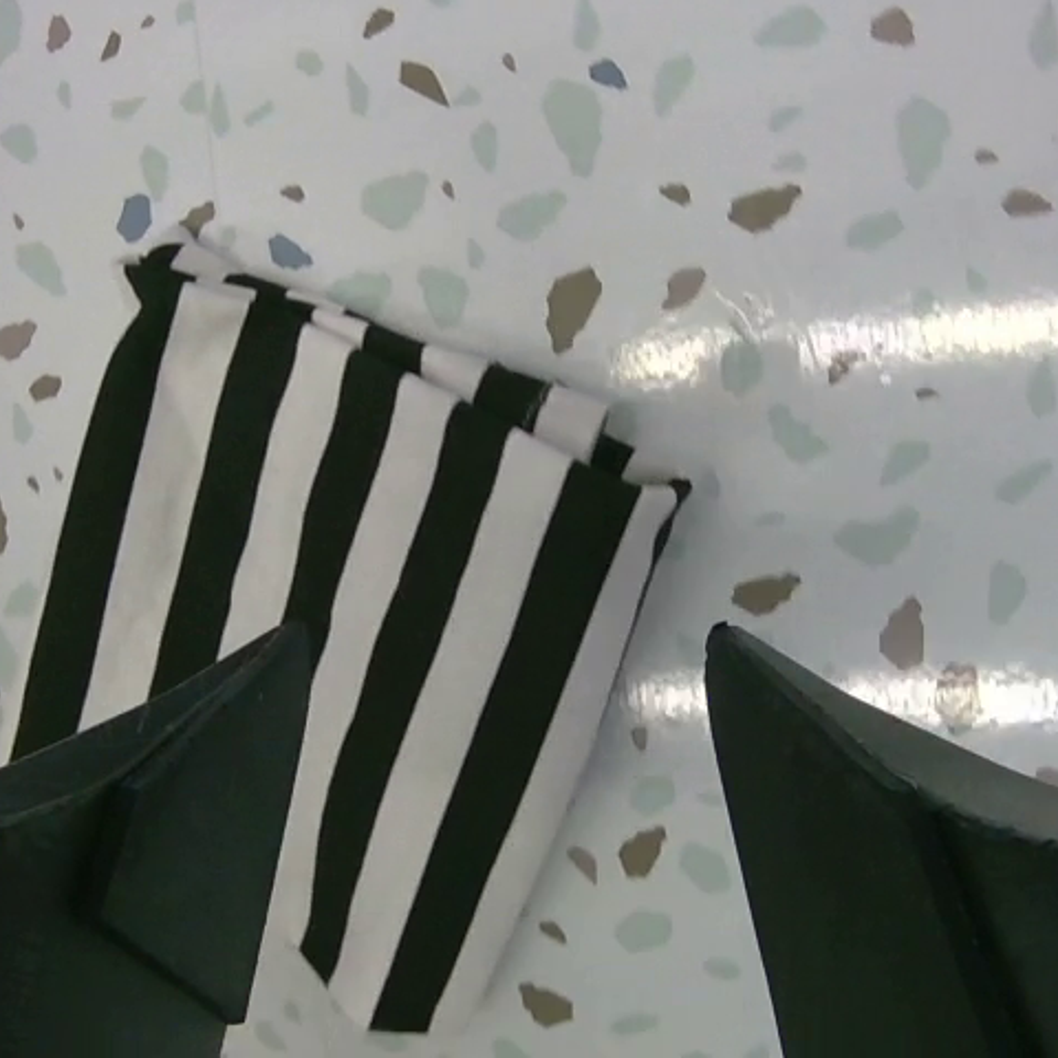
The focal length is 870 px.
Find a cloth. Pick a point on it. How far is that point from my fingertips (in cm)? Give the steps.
Where the fingertips would meet: pixel (505, 647), depth ≈ 14.9 cm
Cloth: pixel (292, 461), depth ≈ 26.1 cm
Ahead = object depth - fingertip depth = 26.1 - 14.9 = 11.2 cm
Right of the fingertips ≈ -6.5 cm
Down from the fingertips ≈ -4.2 cm
Distance = √(ahead² + right² + down²) = √(11.2² + (-6.5)² + (-4.2)²) = 13.6 cm
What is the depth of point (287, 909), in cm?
30.9
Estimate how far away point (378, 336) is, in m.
0.25
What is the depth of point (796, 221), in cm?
23.3
